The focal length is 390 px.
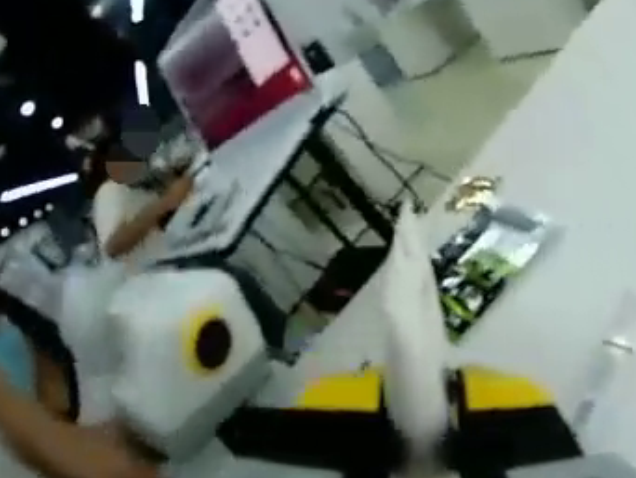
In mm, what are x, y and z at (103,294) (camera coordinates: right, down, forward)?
(-93, 25, 147)

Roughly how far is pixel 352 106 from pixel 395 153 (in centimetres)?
37.9

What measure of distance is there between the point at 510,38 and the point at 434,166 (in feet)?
4.230

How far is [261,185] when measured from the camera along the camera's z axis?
419mm

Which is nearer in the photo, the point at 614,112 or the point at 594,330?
the point at 594,330

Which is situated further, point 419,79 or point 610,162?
point 419,79

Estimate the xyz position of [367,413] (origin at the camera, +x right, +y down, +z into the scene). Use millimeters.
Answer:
(10, 42, 87)

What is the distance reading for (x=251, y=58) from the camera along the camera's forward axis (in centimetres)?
50.6

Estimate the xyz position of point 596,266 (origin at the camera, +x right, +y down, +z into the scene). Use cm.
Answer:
(22.6, 2.9, 26.3)

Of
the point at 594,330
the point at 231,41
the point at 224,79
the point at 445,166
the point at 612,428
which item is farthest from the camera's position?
the point at 445,166

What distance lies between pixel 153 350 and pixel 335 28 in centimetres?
450.3

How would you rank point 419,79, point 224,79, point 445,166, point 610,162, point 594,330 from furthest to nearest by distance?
1. point 419,79
2. point 445,166
3. point 224,79
4. point 610,162
5. point 594,330

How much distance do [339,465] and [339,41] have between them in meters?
4.537

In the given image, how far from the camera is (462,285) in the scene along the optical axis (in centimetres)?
35.9

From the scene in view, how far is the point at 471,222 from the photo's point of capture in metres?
0.416

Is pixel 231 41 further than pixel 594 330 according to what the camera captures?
Yes

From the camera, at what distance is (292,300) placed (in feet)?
6.506

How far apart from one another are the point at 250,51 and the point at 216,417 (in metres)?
0.483

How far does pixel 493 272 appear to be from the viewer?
1.123 ft

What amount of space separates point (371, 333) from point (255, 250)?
1.513m

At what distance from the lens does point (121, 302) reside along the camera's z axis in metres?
0.146

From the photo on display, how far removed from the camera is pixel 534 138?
1.459 feet

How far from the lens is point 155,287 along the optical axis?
0.155 m
